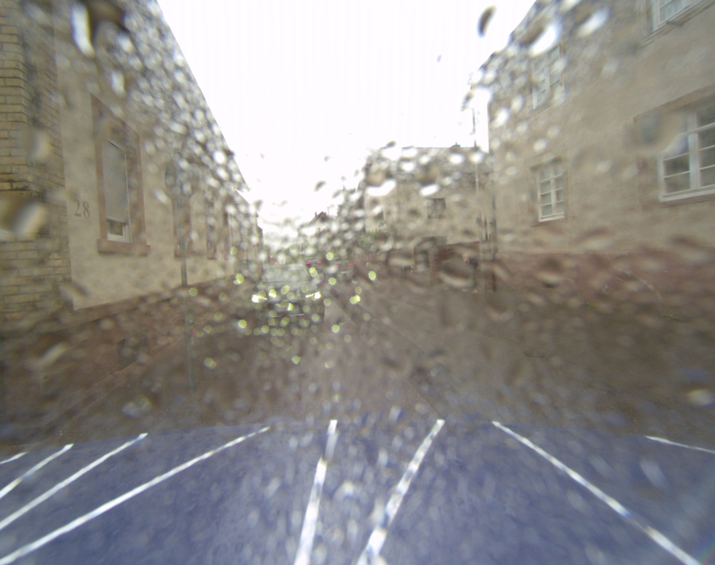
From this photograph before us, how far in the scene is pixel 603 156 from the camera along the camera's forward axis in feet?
22.0

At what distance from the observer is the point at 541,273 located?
8639mm

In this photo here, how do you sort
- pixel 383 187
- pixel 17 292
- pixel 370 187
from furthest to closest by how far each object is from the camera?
pixel 370 187, pixel 383 187, pixel 17 292

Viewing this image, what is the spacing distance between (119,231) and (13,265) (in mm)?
2287

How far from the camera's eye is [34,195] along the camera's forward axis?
111 inches

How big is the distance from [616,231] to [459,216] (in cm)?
1545

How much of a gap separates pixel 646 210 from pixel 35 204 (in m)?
8.96

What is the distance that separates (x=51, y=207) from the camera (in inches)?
120

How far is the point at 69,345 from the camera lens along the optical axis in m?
3.30

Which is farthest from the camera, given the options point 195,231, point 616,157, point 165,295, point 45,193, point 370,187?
point 370,187

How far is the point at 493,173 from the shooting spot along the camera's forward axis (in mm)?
10256

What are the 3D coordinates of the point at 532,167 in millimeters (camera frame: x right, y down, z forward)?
(4601, -3066, 8617)

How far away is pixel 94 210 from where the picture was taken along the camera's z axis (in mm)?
3793

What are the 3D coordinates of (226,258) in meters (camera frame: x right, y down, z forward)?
(-5.18, -0.93, 12.00)

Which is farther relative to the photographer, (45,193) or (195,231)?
(195,231)

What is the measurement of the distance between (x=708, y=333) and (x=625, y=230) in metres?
2.07

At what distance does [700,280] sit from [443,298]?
614 centimetres

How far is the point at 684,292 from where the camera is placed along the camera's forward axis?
563 centimetres

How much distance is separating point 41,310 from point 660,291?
889cm

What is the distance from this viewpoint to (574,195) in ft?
24.4

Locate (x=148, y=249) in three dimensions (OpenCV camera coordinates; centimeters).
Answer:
(-376, -59, 538)

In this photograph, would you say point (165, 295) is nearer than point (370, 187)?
Yes

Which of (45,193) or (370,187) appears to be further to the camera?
(370,187)
